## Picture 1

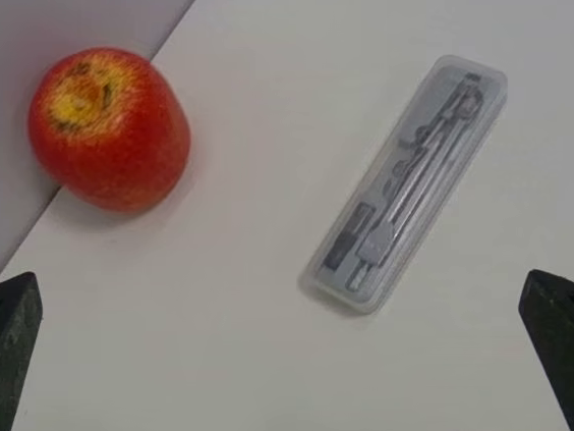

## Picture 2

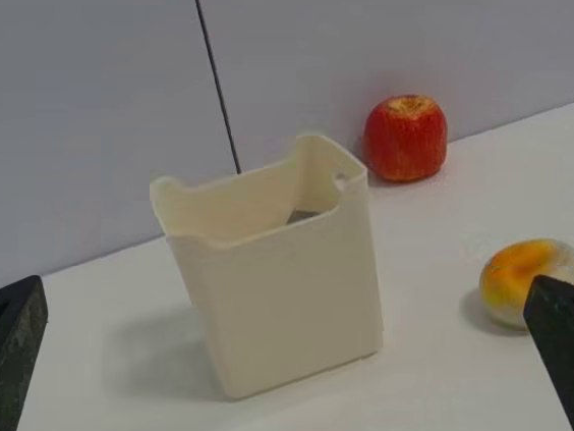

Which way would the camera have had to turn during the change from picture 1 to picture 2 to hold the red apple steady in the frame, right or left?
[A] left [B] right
[B]
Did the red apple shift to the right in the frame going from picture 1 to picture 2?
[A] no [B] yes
[B]
